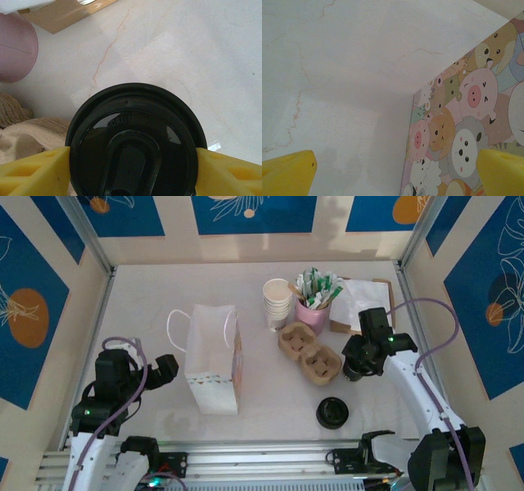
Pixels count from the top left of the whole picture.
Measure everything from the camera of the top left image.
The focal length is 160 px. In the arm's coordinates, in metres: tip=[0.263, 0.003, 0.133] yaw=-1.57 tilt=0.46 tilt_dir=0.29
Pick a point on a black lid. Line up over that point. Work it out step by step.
Black lid: pixel (135, 134)
Going straight down, the gripper lands at: (132, 155)
Error right in the picture ≈ 0.003 m
Error up in the picture ≈ 0.015 m
Picture right, in the arm's axes = (cos(yaw), sin(yaw)) = (cos(-1.57), sin(-1.57)) = (0.001, -1.000)
Picture up, in the arm's axes = (-sin(yaw), cos(yaw)) = (1.000, 0.001)
Move = error right · picture right + error up · picture up = 0.003 · (0.001, -1.000) + 0.015 · (1.000, 0.001) = (0.015, -0.003) m
Target = tip + move = (0.263, 0.003) + (0.015, -0.003) = (0.278, 0.000) m
Length of the move = √(0.015² + (-0.003)²) = 0.015 m
Lined up before the move (within 0.02 m)? 0.015 < 0.02, so yes
